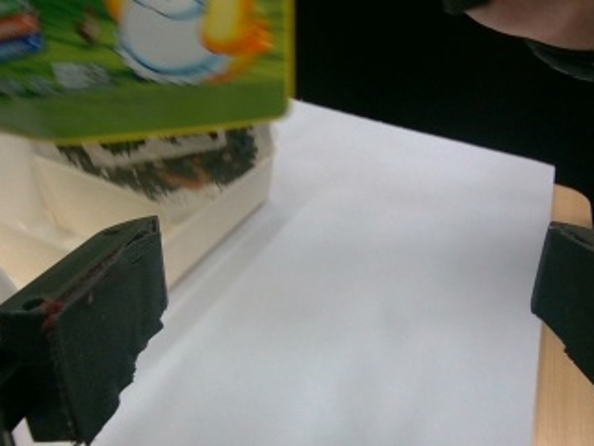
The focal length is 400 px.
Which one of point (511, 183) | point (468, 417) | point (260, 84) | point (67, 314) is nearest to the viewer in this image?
point (67, 314)

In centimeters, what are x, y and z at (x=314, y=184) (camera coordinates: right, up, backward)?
(1.8, 3.8, -40.1)

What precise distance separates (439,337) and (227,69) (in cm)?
20.4

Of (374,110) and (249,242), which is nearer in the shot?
(249,242)

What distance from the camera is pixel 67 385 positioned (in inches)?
2.44

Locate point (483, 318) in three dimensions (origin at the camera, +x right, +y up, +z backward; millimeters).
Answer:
(128, -66, -272)

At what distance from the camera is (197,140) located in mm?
306

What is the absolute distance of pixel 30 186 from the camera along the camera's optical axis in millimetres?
300

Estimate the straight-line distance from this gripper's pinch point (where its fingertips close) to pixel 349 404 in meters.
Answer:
0.142

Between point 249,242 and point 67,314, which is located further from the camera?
point 249,242

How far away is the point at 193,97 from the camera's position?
0.616 ft

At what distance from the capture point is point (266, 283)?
0.290m

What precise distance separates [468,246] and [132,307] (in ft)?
1.011

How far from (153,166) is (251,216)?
3.57 inches

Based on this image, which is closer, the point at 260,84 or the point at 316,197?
the point at 260,84

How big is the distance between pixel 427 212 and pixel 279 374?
0.701 feet

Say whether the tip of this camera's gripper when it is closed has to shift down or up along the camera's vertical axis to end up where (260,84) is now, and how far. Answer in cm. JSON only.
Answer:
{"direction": "up", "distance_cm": 7.3}

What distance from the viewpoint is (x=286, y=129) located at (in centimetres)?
50.2

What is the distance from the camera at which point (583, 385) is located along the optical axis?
0.237 meters

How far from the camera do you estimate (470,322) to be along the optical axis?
0.880ft

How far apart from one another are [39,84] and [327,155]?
0.314 metres

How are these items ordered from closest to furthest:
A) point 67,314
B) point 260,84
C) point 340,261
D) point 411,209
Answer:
point 67,314
point 260,84
point 340,261
point 411,209

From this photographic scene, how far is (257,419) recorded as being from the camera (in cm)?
21.1

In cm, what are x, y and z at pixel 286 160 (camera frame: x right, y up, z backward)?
(-1.1, 6.7, -43.8)

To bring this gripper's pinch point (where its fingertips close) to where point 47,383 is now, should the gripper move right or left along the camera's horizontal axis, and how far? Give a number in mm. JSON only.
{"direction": "left", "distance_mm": 51}

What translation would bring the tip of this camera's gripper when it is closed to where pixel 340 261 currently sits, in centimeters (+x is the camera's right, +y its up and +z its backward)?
(2.0, -2.2, -20.0)

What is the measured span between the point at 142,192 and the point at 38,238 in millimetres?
100
